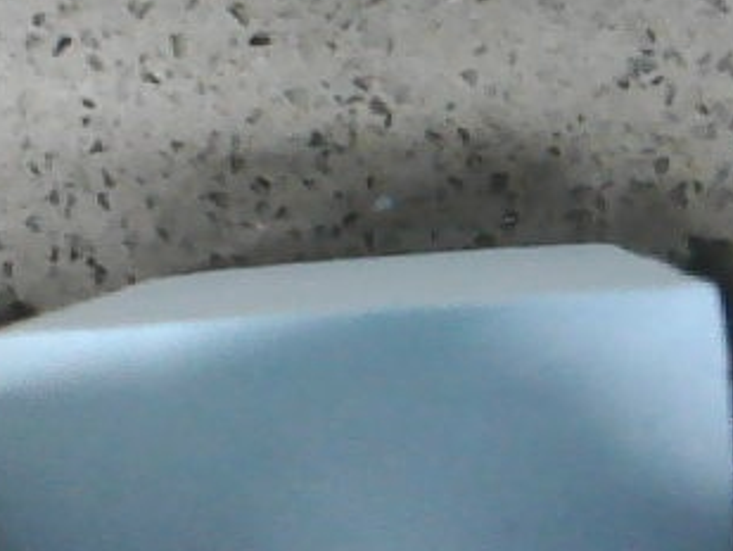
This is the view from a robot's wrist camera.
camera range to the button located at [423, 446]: not visible
block (x, y): [366, 523]
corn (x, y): can't see any corn
